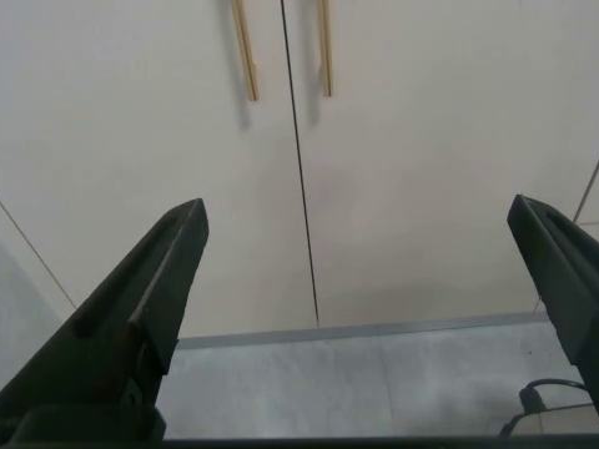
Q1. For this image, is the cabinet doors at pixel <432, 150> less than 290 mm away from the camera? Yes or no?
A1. no

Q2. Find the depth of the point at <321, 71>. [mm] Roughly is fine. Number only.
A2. 455

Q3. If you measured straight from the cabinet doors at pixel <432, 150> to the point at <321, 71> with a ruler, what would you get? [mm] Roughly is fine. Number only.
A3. 177

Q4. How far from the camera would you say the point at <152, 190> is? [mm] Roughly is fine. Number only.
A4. 553

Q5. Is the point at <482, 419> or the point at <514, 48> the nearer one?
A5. point at <514, 48>

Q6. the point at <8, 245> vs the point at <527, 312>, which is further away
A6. point at <527, 312>

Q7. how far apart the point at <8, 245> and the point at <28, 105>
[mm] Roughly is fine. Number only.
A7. 237

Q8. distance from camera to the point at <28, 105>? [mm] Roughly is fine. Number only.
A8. 480

